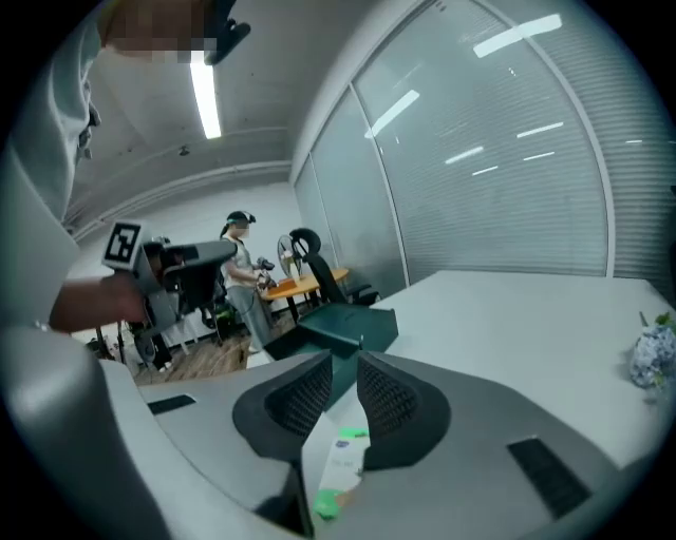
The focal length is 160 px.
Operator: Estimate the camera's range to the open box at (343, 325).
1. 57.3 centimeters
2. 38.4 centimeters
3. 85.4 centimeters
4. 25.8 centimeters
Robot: 2
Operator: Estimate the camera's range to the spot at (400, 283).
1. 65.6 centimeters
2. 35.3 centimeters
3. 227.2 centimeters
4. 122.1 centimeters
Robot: 4
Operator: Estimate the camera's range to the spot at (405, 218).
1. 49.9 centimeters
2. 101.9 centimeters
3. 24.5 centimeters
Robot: 2
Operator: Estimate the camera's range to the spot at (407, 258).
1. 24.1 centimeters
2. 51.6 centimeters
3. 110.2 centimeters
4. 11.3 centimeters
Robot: 3
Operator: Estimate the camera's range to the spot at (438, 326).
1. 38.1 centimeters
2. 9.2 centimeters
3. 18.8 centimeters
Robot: 1
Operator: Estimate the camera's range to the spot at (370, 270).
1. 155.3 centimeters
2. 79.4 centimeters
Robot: 1
